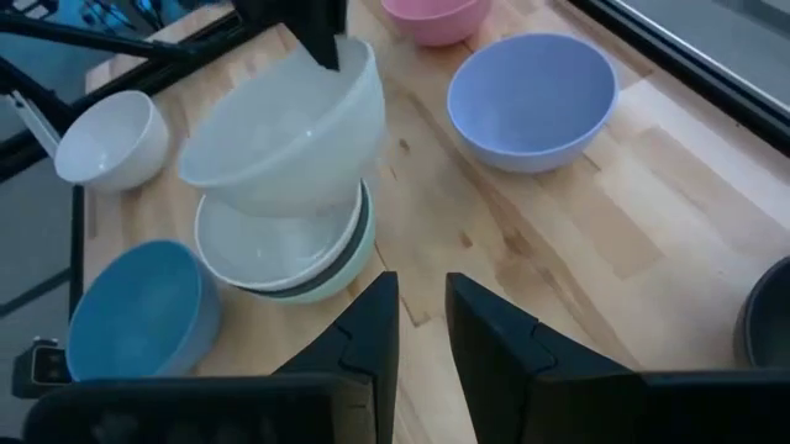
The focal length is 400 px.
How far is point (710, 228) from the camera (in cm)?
33.8
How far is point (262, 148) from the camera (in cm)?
31.2
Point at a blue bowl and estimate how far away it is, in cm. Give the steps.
Position in the image: (143, 327)
Edge pixels: (75, 313), (219, 305)
Apparent span = √((219 - 75)² + (313 - 305)²) = 144 px
Physical span ≈ 14.8 cm
Distance from the camera = focal length × physical span / apparent span = 400 × 14.8 / 144 = 41.1 cm
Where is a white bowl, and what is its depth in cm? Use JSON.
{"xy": [267, 170], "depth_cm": 22.2}
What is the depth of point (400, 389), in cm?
34.6
